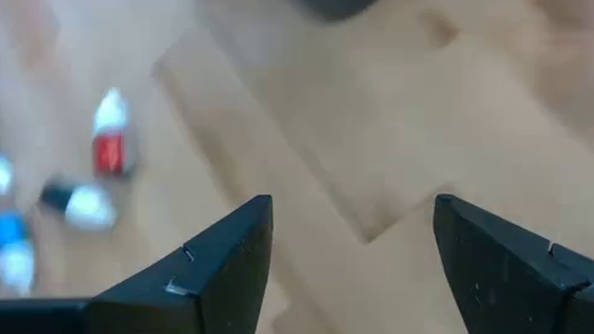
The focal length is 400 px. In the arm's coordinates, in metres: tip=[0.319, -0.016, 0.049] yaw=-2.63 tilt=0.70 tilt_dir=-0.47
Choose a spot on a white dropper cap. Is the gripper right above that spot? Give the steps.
White dropper cap: at (110, 118)
Going straight down, the gripper lands at: (412, 221)
Error right in the image ≈ -0.158 m
Error up in the image ≈ 0.055 m
Image right, in the arm's axes = (cos(yaw), sin(yaw)) = (cos(-2.63), sin(-2.63)) = (-0.872, -0.490)
Image up, in the arm's axes = (-sin(yaw), cos(yaw)) = (0.490, -0.872)
Move = error right × image right + error up × image up = -0.158 × (-0.872, -0.490) + 0.055 × (0.490, -0.872) = (0.165, 0.029) m
Target = tip + move = (0.319, -0.016) + (0.165, 0.029) = (0.484, 0.013) m
Distance to move = √(0.165² + 0.029²) = 0.168 m
Lined up (within 0.02 m)? 0.168 ≥ 0.02, so no
